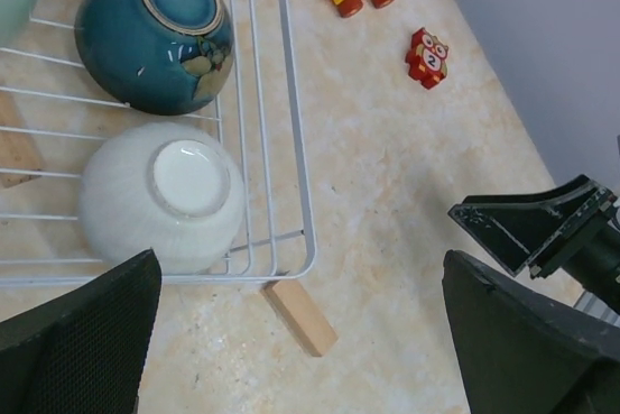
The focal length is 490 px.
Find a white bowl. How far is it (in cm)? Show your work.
Position in the image: (163, 187)
Edge pixels: (82, 183), (243, 210)
Size in the image = √((243 - 82)² + (210 - 183)²) = 163 px
Actual size ≈ 10.6 cm
Depth = focal length · actual size / size in the image = 490 · 10.6 / 163 = 31.9 cm
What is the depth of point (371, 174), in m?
0.523
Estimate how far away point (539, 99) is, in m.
0.738
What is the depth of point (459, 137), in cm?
62.2
